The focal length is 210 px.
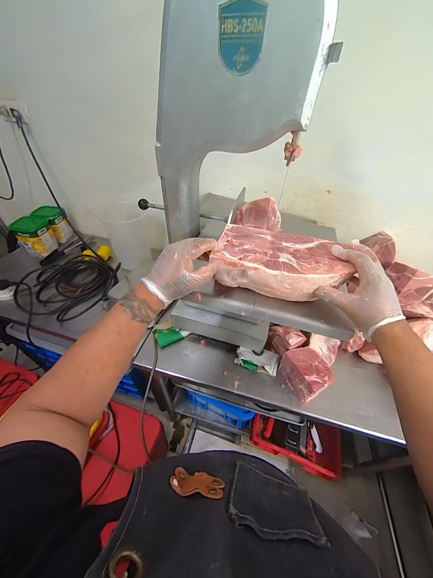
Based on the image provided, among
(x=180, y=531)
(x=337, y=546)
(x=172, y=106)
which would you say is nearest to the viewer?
(x=180, y=531)

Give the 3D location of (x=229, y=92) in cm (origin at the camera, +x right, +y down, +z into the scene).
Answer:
(2.1, -31.3, 33.7)

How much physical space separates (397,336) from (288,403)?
17.65 inches

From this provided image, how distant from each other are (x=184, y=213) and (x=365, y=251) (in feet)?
1.273

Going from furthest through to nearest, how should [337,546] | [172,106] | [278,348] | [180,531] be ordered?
[278,348]
[172,106]
[337,546]
[180,531]

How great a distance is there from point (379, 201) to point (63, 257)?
1459 millimetres

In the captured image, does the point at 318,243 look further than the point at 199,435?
No

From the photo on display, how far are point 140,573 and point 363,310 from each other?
37.8cm

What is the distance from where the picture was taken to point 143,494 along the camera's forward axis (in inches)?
8.91

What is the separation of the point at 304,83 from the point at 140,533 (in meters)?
0.559

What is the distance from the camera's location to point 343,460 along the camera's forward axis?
1130mm

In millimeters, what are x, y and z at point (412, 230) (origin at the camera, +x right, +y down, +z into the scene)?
(740, -220, 799)

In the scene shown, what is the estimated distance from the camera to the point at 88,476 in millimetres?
797

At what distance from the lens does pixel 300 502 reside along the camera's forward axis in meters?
0.295

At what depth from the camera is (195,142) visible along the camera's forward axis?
40.5cm

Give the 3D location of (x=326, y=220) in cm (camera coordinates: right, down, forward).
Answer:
(44.9, -28.0, 86.4)

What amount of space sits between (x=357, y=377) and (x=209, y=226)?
2.400ft

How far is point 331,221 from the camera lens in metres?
0.859

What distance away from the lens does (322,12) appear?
0.260m

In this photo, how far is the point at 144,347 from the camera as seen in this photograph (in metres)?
0.773

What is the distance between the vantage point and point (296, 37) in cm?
27.8

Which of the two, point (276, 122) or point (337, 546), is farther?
point (276, 122)

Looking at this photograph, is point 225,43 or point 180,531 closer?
point 180,531
